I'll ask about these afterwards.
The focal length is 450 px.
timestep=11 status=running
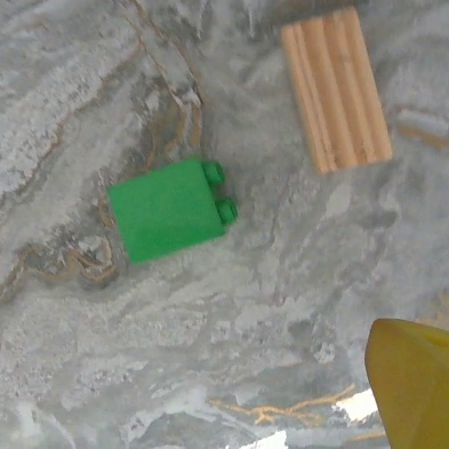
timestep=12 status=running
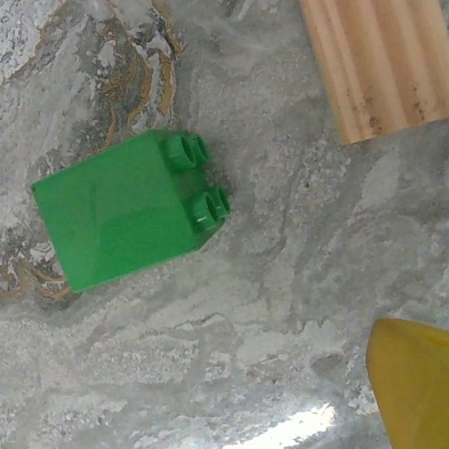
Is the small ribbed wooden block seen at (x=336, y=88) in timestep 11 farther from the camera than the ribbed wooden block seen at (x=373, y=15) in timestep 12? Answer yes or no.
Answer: yes
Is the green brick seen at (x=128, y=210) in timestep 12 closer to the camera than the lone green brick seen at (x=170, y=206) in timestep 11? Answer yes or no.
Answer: yes
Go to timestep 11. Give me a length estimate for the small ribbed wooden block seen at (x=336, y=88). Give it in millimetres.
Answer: approximately 60 millimetres
